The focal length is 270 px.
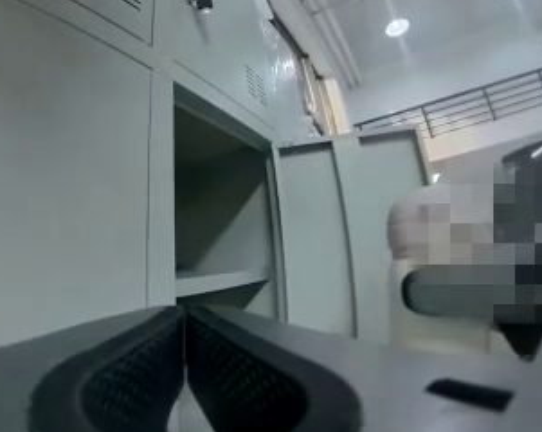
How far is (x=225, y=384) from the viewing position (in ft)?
0.29

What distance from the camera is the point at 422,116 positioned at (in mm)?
5377

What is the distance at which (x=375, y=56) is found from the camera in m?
5.30

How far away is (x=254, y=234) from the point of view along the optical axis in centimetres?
51.8

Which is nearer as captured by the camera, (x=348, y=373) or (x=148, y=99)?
(x=348, y=373)

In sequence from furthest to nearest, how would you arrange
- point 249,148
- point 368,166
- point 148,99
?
point 249,148
point 368,166
point 148,99

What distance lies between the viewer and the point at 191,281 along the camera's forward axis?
1.025ft

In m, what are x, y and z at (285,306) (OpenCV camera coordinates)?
(0.027, 0.148, 0.456)

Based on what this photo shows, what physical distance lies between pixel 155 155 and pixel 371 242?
1.169 ft

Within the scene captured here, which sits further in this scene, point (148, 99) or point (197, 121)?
point (197, 121)

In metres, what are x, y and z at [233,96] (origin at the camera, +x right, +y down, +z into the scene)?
(-0.048, -0.172, 0.367)

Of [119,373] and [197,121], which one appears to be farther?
[197,121]

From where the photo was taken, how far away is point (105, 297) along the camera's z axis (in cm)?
16.1

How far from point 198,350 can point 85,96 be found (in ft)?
0.61

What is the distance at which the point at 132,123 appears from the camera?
0.641 ft

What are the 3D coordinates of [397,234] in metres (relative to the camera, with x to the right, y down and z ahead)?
(0.084, 0.014, 0.187)

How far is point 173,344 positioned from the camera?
99 mm

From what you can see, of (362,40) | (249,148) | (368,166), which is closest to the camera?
(368,166)

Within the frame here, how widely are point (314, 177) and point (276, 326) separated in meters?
0.39

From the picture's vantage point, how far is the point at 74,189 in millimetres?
145

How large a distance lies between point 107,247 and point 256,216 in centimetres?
36.3

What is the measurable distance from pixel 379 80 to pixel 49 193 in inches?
269.36

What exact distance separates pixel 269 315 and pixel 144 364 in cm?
43.0
